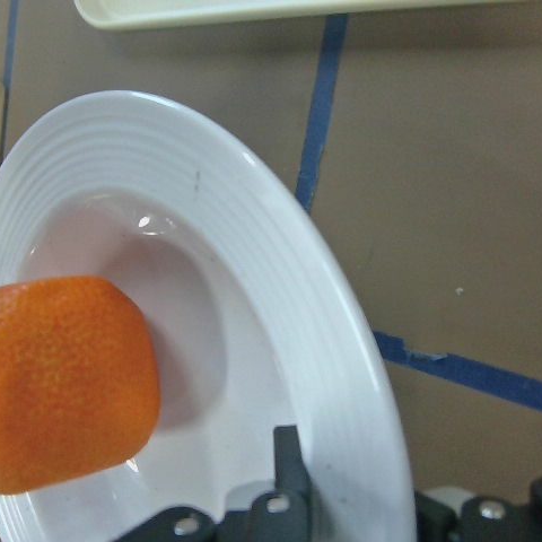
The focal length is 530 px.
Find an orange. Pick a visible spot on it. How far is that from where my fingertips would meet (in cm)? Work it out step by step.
Where the fingertips would meet: at (306, 460), depth ≈ 16.0 cm
Orange: at (47, 369), depth ≈ 16.6 cm
Forward = object depth - fingertip depth = 16.6 - 16.0 = 0.6 cm
Right of the fingertips ≈ -8.1 cm
Down from the fingertips ≈ -2.6 cm
Total distance = sqrt(forward^2 + right^2 + down^2) = sqrt(0.6^2 + (-8.1)^2 + (-2.6)^2) = 8.5 cm
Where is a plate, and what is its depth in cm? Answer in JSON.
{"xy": [125, 189], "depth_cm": 16.3}
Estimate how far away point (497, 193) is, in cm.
17.9
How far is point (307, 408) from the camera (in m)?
0.126
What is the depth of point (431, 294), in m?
0.192
